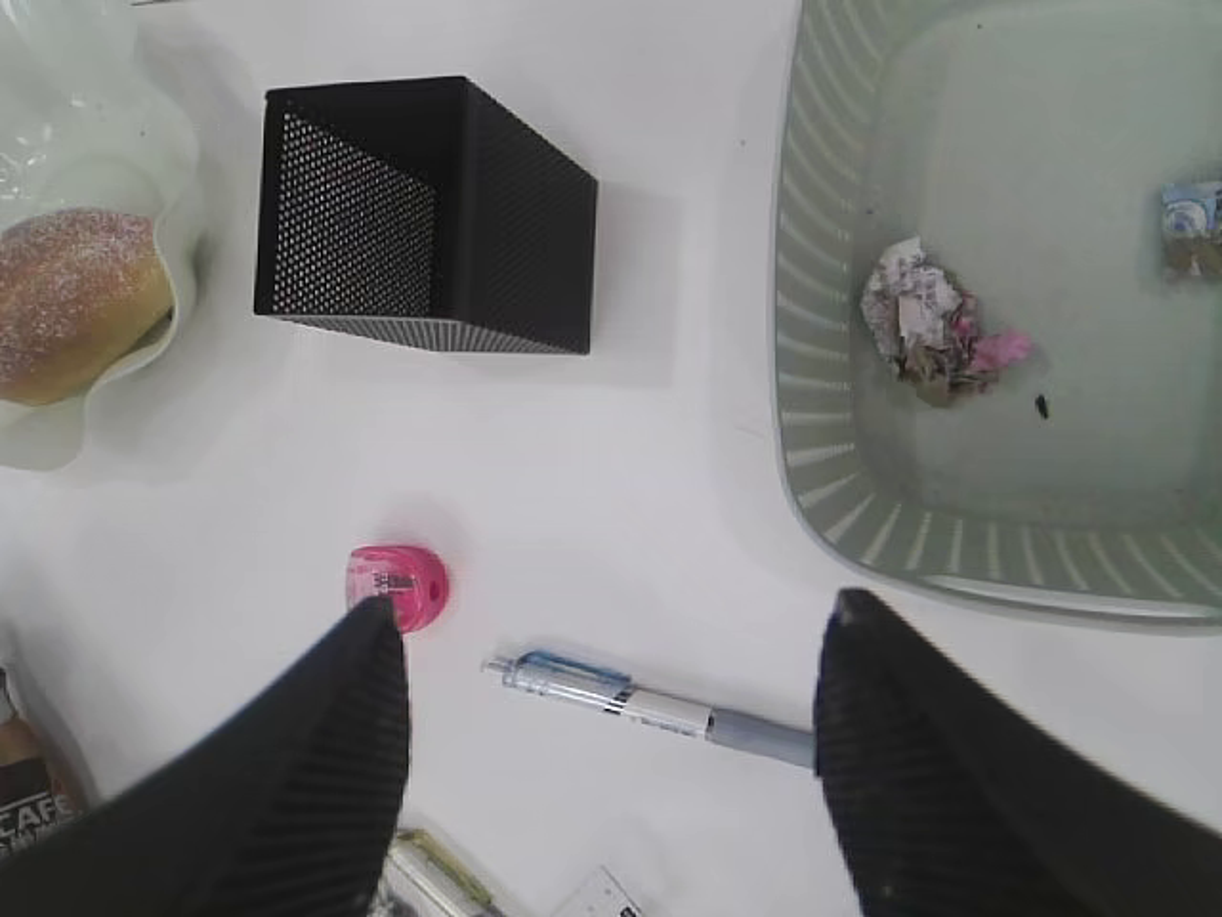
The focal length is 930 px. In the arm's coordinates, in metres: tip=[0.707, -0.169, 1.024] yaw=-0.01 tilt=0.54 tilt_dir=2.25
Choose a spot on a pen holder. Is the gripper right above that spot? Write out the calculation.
Pen holder: at (426, 224)
Going straight down, the gripper lands at: (781, 505)
Gap right in the picture ≈ -0.160 m
Gap up in the picture ≈ 0.102 m
Picture right, in the arm's axes = (cos(yaw), sin(yaw)) = (cos(-0.01), sin(-0.01)) = (1.000, -0.010)
Picture up, in the arm's axes = (-sin(yaw), cos(yaw)) = (0.010, 1.000)
Move = gap right · picture right + gap up · picture up = -0.160 · (1.000, -0.010) + 0.102 · (0.010, 1.000) = (-0.159, 0.104) m
Goal = tip + move = (0.707, -0.169) + (-0.159, 0.104) = (0.548, -0.065) m
Length of the move = √((-0.159)² + 0.104²) = 0.190 m
Lined up (within 0.02 m)? 0.190 ≥ 0.02, so no
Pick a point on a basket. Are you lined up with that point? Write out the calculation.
Basket: at (1012, 134)
Going straight down, the gripper lands at: (781, 505)
Gap right in the picture ≈ 0.063 m
Gap up in the picture ≈ 0.121 m
Picture right, in the arm's axes = (cos(yaw), sin(yaw)) = (cos(-0.01), sin(-0.01)) = (1.000, -0.010)
Picture up, in the arm's axes = (-sin(yaw), cos(yaw)) = (0.010, 1.000)
Move = gap right · picture right + gap up · picture up = 0.063 · (1.000, -0.010) + 0.121 · (0.010, 1.000) = (0.064, 0.120) m
Goal = tip + move = (0.707, -0.169) + (0.064, 0.120) = (0.771, -0.049) m
Length of the move = √(0.064² + 0.120²) = 0.136 m
Lined up (within 0.02 m)? 0.136 ≥ 0.02, so no
